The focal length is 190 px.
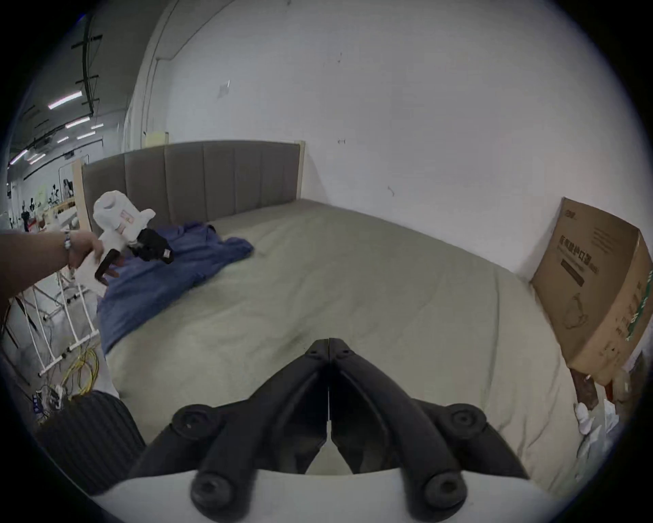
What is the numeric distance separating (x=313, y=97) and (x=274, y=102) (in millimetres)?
350

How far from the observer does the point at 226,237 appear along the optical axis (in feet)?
2.010

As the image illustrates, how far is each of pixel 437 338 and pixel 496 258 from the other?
2.576ft

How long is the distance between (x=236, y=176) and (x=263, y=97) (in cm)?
92.4

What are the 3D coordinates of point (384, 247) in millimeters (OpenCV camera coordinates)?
(213, -55, 690)

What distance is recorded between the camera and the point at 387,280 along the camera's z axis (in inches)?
19.74

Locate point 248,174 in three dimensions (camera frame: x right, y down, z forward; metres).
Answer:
(-0.377, -0.423, 0.827)

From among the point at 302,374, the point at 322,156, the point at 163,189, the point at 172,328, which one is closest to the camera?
the point at 302,374

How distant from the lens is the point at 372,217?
3.322 ft

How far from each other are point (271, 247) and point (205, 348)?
0.379 meters

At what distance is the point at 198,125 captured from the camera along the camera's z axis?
1530 millimetres

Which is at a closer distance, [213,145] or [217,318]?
[217,318]

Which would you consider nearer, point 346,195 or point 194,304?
point 194,304

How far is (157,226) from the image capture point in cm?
54.3

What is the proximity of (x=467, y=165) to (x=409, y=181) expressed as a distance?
312 mm

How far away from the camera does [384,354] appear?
0.986 ft

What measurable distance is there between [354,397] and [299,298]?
342mm

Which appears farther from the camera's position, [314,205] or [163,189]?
[314,205]

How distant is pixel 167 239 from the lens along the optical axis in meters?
0.524

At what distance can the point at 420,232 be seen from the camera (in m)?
0.935

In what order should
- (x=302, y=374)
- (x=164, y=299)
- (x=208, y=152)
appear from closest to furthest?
(x=302, y=374)
(x=164, y=299)
(x=208, y=152)

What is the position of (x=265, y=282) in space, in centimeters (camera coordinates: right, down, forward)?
(-14.2, 4.7, 43.4)

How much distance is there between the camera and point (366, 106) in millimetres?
801
